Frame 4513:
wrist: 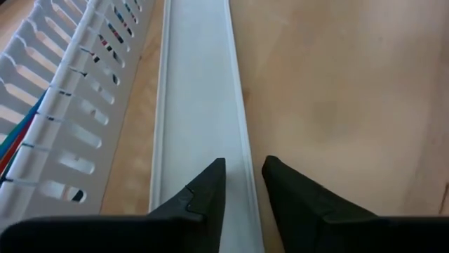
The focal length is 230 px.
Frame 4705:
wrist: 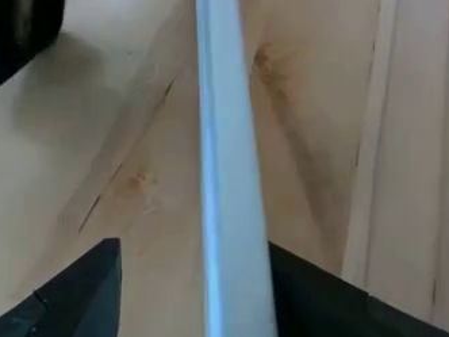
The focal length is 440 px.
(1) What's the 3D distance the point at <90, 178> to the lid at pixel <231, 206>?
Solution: 9.9 cm.
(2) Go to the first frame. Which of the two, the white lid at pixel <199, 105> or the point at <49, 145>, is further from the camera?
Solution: The white lid at pixel <199, 105>.
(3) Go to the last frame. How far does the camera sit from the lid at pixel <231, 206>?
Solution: 9.5 cm.
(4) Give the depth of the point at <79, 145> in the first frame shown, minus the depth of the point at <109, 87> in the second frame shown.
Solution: -9.0 cm.
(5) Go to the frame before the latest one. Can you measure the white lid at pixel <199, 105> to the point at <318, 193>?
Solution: 8.2 cm.
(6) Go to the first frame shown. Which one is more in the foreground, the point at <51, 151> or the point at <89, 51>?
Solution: The point at <51, 151>.
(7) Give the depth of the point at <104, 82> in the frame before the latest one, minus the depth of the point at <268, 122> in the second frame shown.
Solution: -4.7 cm.
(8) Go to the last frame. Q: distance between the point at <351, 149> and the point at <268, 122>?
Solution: 3.2 cm.
